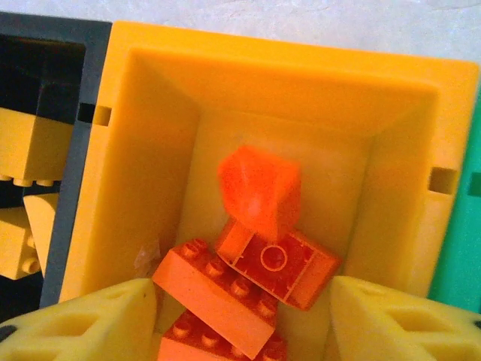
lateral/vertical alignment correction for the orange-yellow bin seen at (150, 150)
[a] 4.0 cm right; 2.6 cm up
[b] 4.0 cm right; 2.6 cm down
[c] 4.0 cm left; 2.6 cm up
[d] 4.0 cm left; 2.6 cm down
c

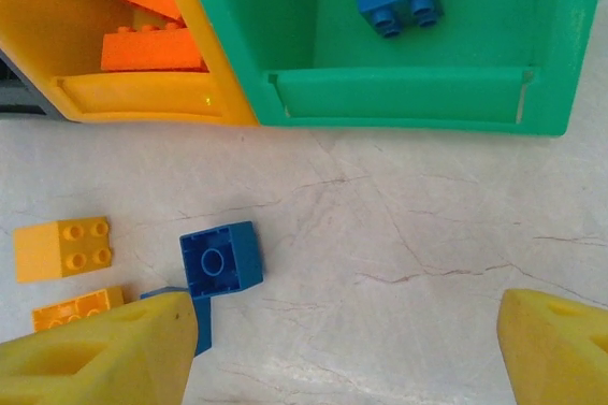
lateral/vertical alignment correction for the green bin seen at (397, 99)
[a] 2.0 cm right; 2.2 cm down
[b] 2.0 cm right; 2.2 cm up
b

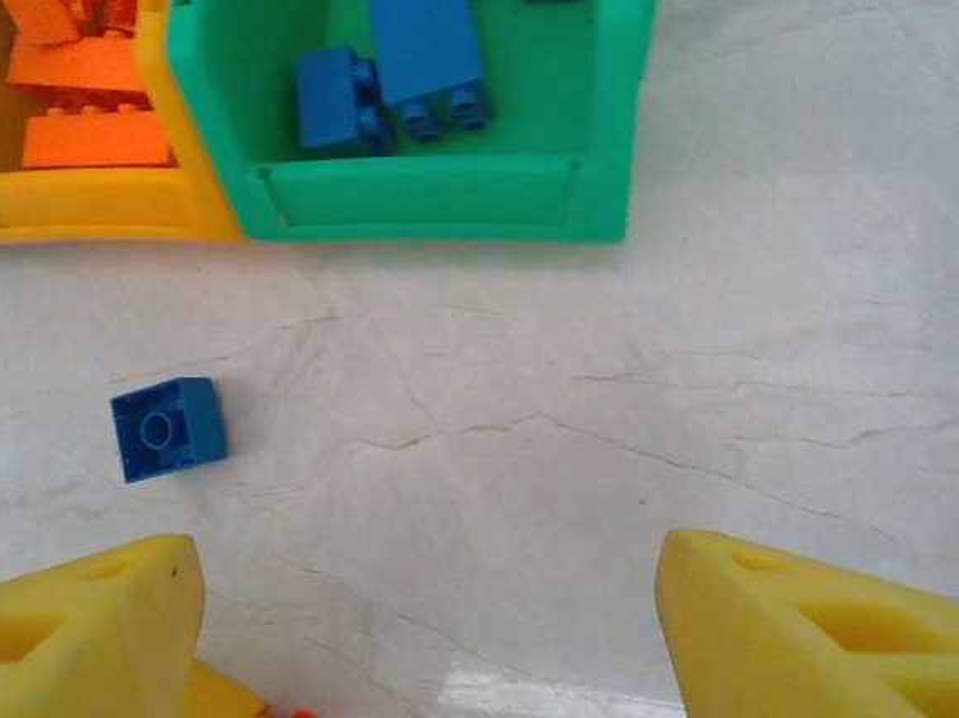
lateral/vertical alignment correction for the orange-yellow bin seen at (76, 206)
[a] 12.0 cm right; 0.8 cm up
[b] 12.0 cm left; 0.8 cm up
b

